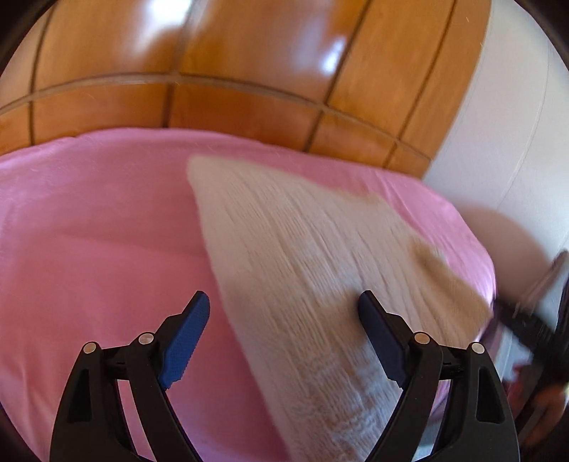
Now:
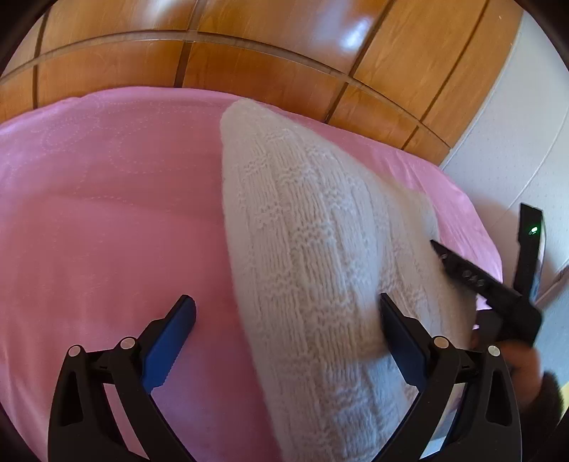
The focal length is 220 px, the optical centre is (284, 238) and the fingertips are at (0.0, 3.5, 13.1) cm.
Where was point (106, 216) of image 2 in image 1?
[112, 255]
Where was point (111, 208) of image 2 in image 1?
[115, 248]
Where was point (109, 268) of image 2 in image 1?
[117, 300]
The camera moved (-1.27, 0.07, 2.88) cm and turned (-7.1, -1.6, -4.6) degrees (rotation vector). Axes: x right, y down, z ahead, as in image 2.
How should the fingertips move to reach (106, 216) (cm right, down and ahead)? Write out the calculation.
Same point in image 1: (112, 255)
Lens distortion: too large to triangulate
Estimated depth: about 13.3 cm
Right of the camera: about -14.3 cm
Down from the camera: about -1.7 cm
From the fingertips = (right, down, depth) - fingertips = (-14.3, -1.7, 13.3) - (0.0, 3.5, 13.1) = (-14.3, -5.2, 0.2) cm
Would the fingertips close on that exact spot? no
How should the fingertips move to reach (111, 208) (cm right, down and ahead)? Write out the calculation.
Same point in image 1: (115, 248)
Lens distortion: significant, but it mostly cancels in the depth
Without the rotation = (115, 248) rotated by (7.1, 1.6, 4.6) degrees = (124, 208)
Disparity in x = 124 - 111 = 13 px
Pixels from centre = 124 - 284 = -160 px
Depth = (focal length * move right - pixels from centre * move ahead) / disparity = (220 * (-1.27) - (-160) * 2.88) / 13 = (-279.4 - (-460.8)) / 13 = 181.4 / 13 = 14.0 cm
Right of the camera: about -14.4 cm
Down from the camera: about -2.5 cm
From the fingertips = (right, down, depth) - fingertips = (-14.4, -2.5, 14.0) - (0.0, 3.5, 13.1) = (-14.4, -6.0, 0.9) cm
Would the fingertips close on that exact spot? no
